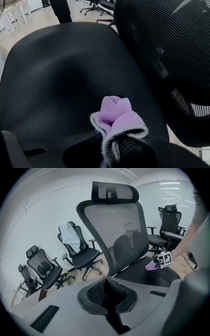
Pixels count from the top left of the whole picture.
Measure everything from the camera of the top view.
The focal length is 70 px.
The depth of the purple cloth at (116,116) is 0.098 m.
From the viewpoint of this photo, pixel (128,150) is 0.060 m away.
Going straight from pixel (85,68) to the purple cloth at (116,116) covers 0.120 m.
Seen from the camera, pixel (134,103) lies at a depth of 0.145 m.
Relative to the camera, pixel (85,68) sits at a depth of 0.161 m.
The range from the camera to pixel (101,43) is 0.212 m.
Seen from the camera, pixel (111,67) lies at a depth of 0.179 m.
